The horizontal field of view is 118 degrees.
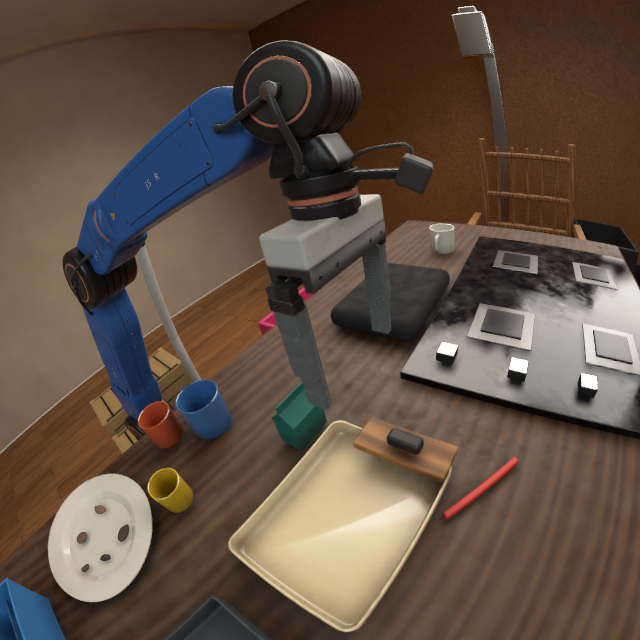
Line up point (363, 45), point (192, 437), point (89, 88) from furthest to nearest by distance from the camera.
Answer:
point (363, 45)
point (89, 88)
point (192, 437)

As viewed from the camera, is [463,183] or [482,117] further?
[463,183]

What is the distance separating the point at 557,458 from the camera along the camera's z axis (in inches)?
13.27

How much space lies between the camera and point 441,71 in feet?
6.532

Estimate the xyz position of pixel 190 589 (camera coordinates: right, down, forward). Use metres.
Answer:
(-0.176, 0.366, 0.284)

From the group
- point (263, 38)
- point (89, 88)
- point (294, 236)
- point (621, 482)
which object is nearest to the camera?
point (294, 236)

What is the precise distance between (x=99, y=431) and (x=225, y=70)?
3.761m

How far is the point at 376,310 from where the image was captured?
383 millimetres

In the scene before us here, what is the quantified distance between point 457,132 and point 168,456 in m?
3.042

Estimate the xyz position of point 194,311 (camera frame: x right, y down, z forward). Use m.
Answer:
(-1.239, -0.084, 2.907)

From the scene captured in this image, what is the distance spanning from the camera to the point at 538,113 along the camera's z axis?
5.651ft

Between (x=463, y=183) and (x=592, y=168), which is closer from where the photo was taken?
(x=592, y=168)

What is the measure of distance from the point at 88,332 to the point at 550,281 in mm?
3111

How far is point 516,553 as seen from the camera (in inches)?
9.91

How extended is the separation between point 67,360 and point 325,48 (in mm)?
3940

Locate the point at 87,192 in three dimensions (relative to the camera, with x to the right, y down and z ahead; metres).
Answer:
(-1.975, -1.083, 1.973)

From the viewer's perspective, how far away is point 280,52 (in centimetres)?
15.9

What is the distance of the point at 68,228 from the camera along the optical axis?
1.918m

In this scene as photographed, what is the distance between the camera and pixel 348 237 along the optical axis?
259mm

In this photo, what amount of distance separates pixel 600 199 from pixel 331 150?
2980 millimetres

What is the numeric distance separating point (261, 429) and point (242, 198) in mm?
3324

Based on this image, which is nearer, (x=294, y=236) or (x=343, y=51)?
(x=294, y=236)

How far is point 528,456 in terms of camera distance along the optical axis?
360 millimetres
